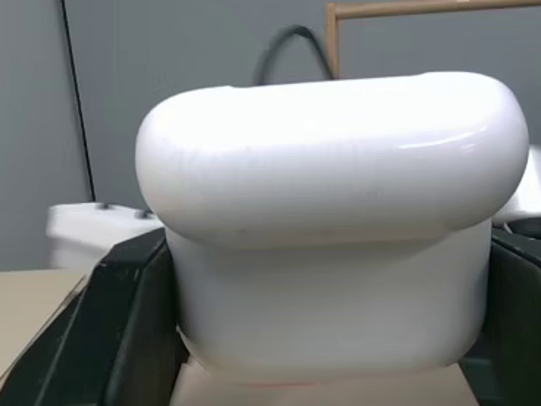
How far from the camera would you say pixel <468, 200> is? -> Pixel <468, 200> sits about 2.9 inches away.
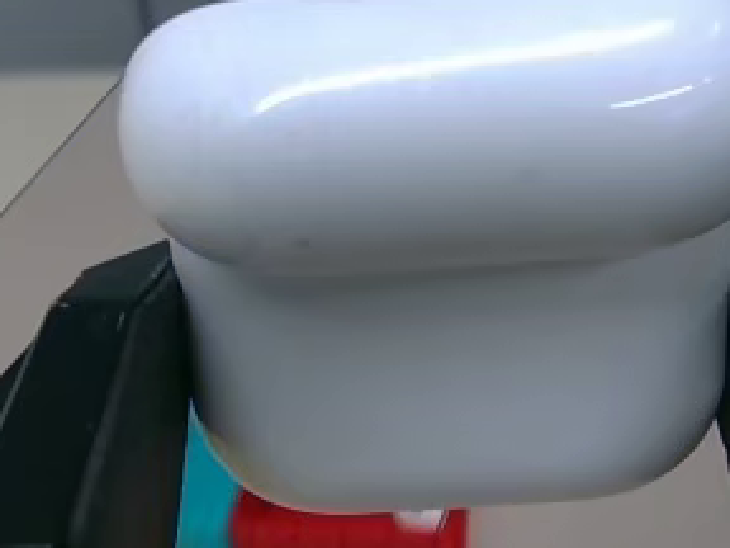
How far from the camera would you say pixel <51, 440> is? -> Pixel <51, 440> sits about 2.6 inches away.
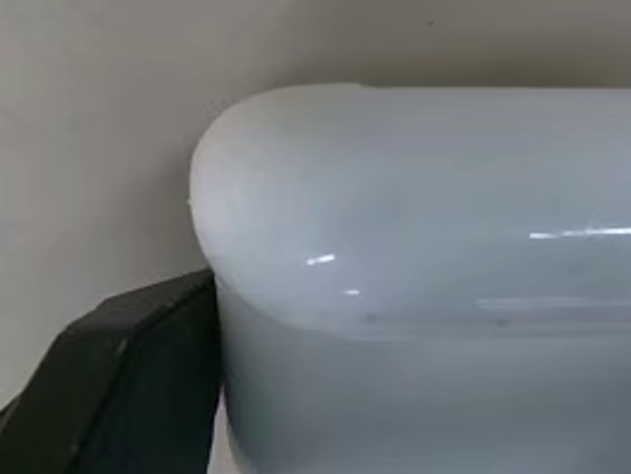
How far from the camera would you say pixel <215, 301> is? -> Pixel <215, 301> sits about 3.6 inches away.
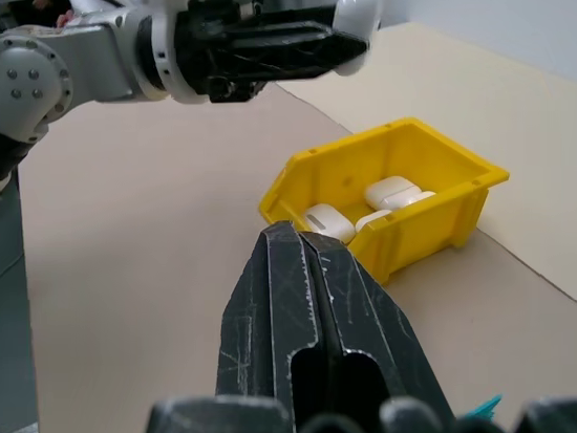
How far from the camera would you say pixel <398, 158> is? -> Pixel <398, 158> sits about 16.3 inches away.
